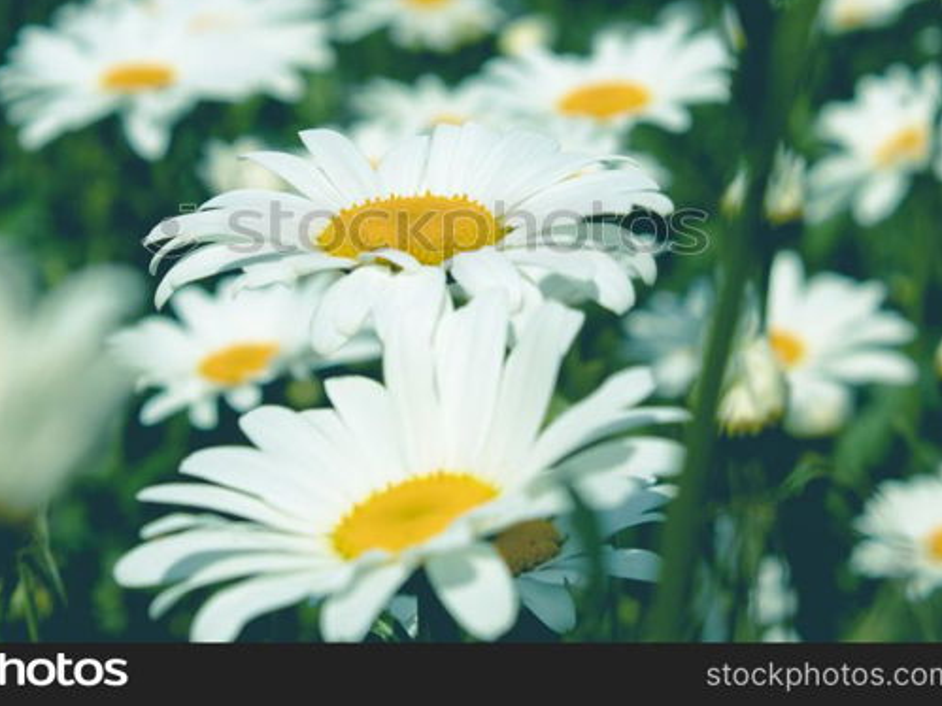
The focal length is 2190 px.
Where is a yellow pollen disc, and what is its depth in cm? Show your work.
Pixel: (412, 227)
Edges: (316, 238), (499, 223)
Size in pixels = √((499 - 316)² + (238 - 223)²) = 184 px
True size ≈ 1.8 cm
Depth = focal length · true size / size in pixels = 2190 · 1.8 / 184 = 21.4 cm
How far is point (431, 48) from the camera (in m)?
0.46
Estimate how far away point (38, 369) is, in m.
0.14
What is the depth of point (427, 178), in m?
0.23
